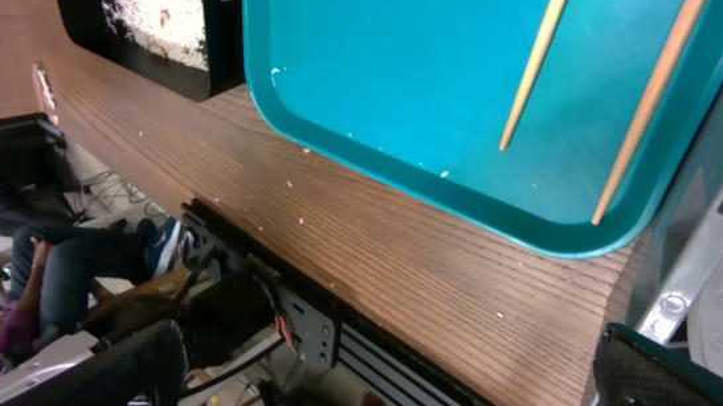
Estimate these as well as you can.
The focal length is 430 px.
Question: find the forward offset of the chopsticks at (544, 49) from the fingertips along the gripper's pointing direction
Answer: about 15.9 centimeters

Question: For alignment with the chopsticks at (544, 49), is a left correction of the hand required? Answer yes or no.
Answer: no

